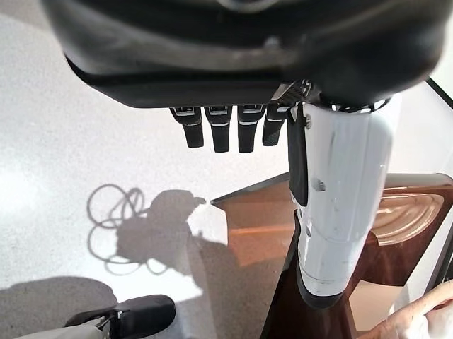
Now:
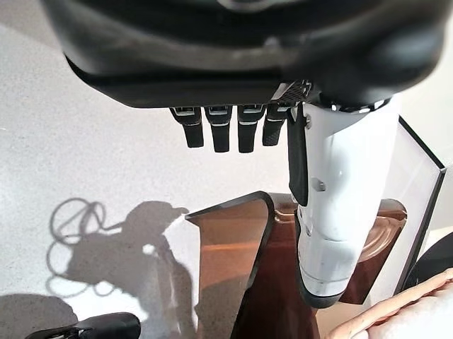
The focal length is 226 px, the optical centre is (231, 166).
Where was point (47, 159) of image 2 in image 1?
[75, 150]
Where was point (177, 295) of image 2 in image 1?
[208, 277]
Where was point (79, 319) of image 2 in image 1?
[118, 301]
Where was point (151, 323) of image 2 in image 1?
[185, 304]
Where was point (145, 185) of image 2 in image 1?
[170, 171]
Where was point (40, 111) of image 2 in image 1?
[65, 104]
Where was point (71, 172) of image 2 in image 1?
[99, 162]
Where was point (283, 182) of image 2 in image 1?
hidden
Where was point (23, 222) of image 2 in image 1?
[59, 212]
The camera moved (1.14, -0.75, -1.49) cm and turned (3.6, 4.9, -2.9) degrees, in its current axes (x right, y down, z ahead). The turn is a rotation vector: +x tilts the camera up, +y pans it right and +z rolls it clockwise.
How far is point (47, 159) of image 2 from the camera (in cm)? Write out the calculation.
In image 1: (75, 150)
Lens distortion: small
With the camera's turn undone = (75, 150) rotated by (-3.6, -4.9, 2.9) degrees = (46, 155)
Shift in y = 155 − 159 = -4 px, too small to triangulate
Estimated depth ≈ 47.5 cm
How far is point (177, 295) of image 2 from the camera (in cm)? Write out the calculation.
In image 1: (208, 277)
Lens distortion: small
With the camera's turn undone = (208, 277) rotated by (-3.6, -4.9, 2.9) degrees = (181, 295)
Shift in x = 181 − 177 = 4 px, too small to triangulate
Estimated depth ≈ 46.8 cm
